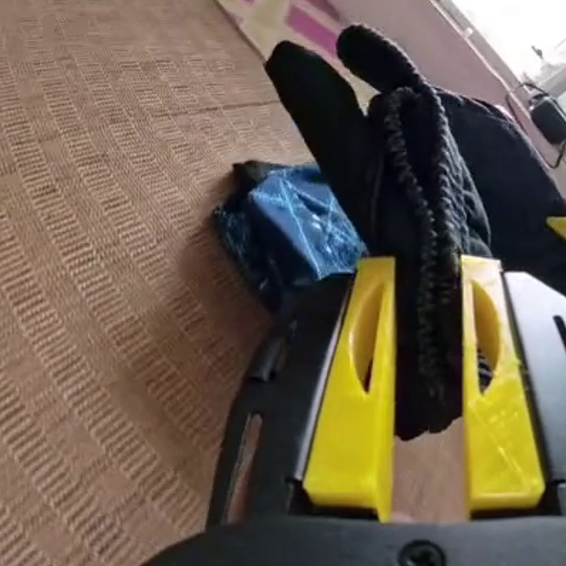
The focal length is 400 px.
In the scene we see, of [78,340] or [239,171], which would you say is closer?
[78,340]

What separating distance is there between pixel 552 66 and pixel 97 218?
137.2cm

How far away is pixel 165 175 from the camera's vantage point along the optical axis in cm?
45.9

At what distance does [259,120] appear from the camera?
0.611m

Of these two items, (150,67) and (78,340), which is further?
(150,67)

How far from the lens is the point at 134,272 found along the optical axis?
38.2cm

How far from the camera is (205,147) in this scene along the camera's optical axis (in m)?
0.517

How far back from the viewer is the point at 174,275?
404 millimetres

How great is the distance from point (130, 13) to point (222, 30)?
0.194 m

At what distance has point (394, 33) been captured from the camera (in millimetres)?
1132

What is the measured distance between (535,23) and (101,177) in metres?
1.362

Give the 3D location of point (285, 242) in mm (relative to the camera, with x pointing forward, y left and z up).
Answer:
(408, -1, 40)

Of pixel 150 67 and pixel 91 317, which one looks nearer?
pixel 91 317

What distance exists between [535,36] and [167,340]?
1.399 metres

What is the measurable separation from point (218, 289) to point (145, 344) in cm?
10.0

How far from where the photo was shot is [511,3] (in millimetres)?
988

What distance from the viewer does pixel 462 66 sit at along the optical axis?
1.050 m

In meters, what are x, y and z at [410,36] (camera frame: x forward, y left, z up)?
(1.105, -0.358, 0.801)

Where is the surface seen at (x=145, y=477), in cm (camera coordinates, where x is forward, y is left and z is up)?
(29.6, 11.5, -14.5)

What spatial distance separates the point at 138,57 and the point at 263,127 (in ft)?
0.714

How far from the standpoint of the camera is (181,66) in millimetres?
567
